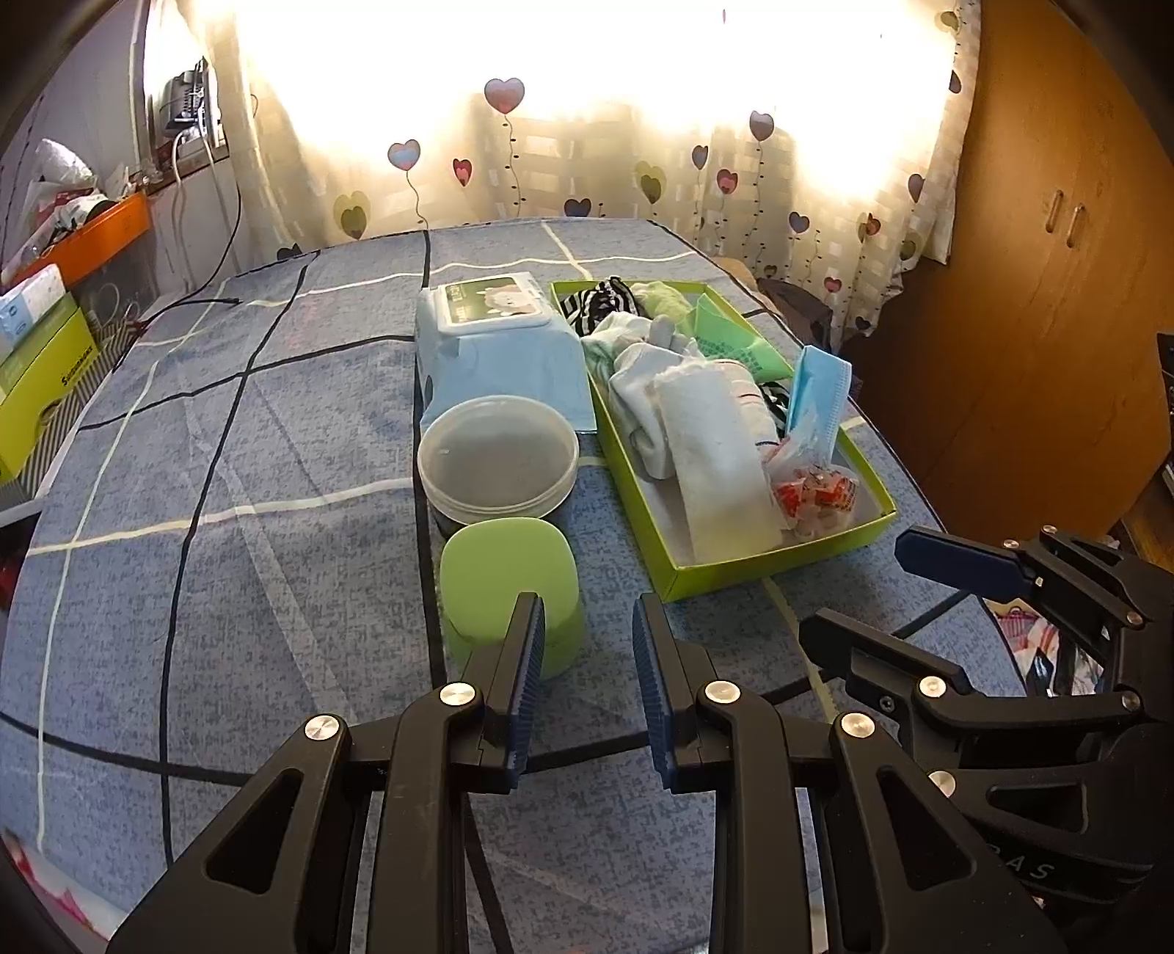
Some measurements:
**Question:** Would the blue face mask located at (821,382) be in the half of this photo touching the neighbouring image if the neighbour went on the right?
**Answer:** yes

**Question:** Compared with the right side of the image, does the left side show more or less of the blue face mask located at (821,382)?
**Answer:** less

